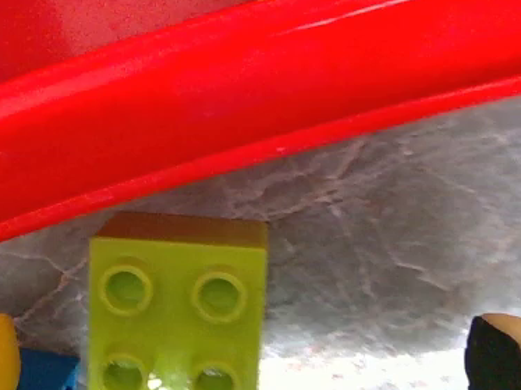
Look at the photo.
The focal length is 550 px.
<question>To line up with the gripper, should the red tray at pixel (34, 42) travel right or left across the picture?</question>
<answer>Right.</answer>
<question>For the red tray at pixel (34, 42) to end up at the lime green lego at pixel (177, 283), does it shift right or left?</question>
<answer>Right.</answer>
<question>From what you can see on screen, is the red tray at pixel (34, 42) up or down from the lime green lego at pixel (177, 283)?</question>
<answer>Up.</answer>
